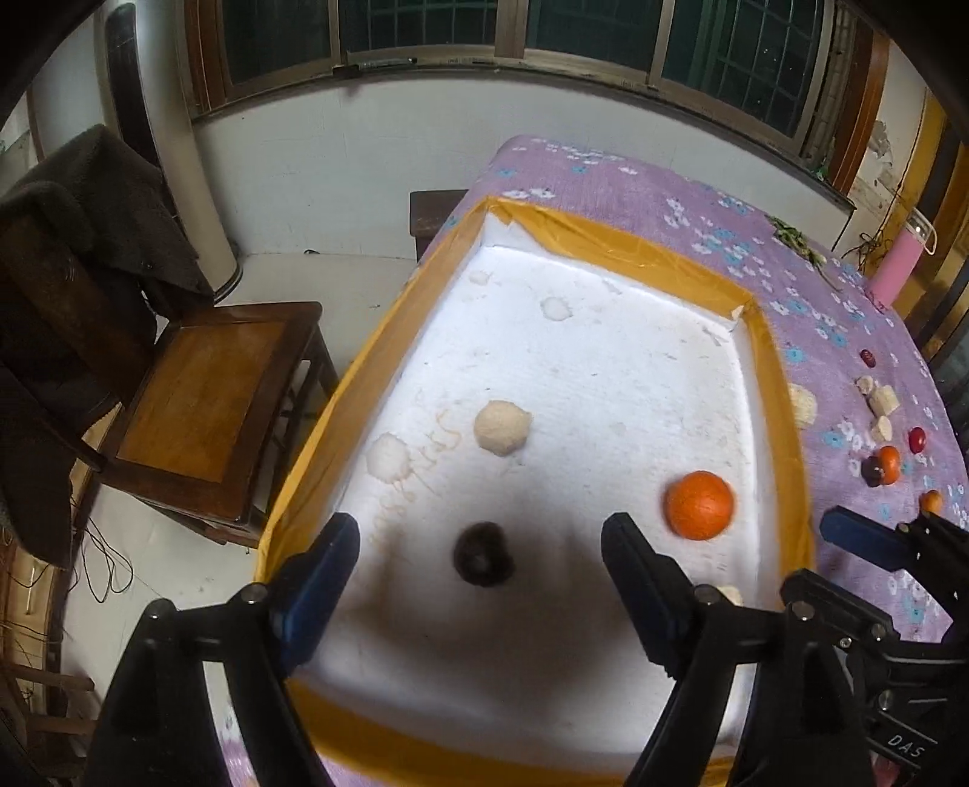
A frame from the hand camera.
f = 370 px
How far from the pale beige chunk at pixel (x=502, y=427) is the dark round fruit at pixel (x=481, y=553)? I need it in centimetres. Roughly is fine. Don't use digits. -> six centimetres
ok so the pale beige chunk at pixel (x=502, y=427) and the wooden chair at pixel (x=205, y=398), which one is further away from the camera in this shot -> the wooden chair
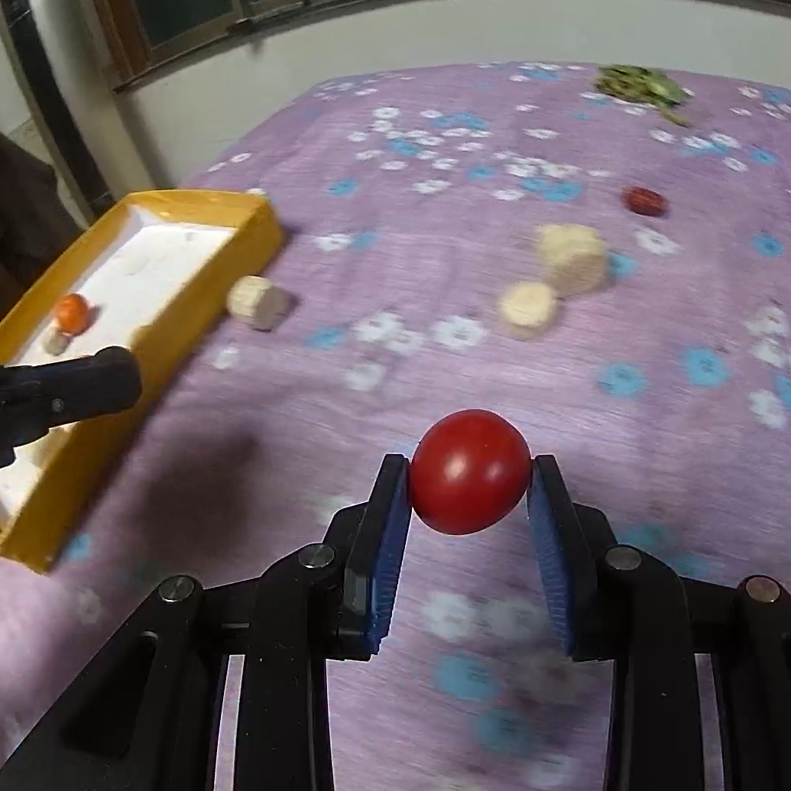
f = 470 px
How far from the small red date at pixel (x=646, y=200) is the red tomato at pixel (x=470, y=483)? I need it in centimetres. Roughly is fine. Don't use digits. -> twenty-five centimetres
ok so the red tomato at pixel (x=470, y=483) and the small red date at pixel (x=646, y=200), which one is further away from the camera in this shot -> the small red date
